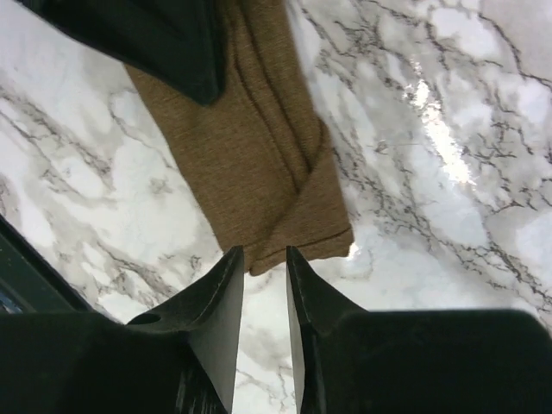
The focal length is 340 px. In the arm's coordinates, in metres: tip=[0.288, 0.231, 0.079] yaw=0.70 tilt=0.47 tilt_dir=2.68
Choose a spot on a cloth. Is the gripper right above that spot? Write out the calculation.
Cloth: at (254, 153)
Spot straight below the gripper: (284, 207)
Error right in the image ≈ -0.017 m
Error up in the image ≈ 0.031 m
Image right, in the arm's axes = (cos(yaw), sin(yaw)) = (cos(0.70), sin(0.70)) = (0.765, 0.644)
Image up, in the arm's axes = (-sin(yaw), cos(yaw)) = (-0.644, 0.765)
Move = error right × image right + error up × image up = -0.017 × (0.765, 0.644) + 0.031 × (-0.644, 0.765) = (-0.033, 0.013) m
Target = tip + move = (0.288, 0.231) + (-0.033, 0.013) = (0.255, 0.244) m
Length of the move = √((-0.033)² + 0.013²) = 0.035 m
Lined up (within 0.02 m)? 0.035 ≥ 0.02, so no
